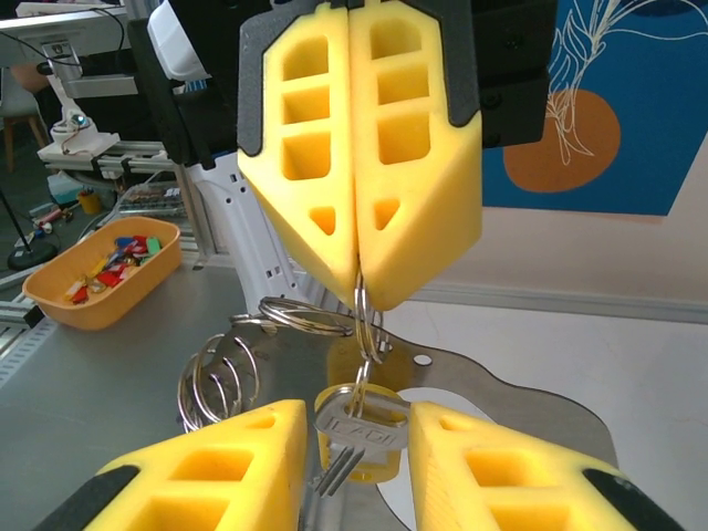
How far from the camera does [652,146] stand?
62.0cm

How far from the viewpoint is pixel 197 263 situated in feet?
2.708

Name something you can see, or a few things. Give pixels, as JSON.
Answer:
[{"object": "keyring", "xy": [362, 326]}, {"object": "hanging key", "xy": [357, 426]}]

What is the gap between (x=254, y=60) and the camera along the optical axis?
96 mm

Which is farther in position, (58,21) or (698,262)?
(698,262)

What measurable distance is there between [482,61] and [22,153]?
4117 mm

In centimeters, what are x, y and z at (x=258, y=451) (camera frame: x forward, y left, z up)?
(6.9, 1.5, -3.0)

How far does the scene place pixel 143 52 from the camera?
0.377 metres

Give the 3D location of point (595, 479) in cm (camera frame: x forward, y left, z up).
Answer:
(6.1, -3.5, -3.1)

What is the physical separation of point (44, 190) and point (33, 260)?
2.819 ft

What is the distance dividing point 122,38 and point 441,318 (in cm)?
72.8

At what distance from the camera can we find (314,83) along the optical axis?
9.0 cm

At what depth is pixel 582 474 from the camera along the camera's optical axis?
0.062 metres

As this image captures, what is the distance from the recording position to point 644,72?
0.564m

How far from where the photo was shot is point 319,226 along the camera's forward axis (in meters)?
0.086

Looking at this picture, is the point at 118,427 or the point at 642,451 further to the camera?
the point at 118,427

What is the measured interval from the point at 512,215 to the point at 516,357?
0.782ft
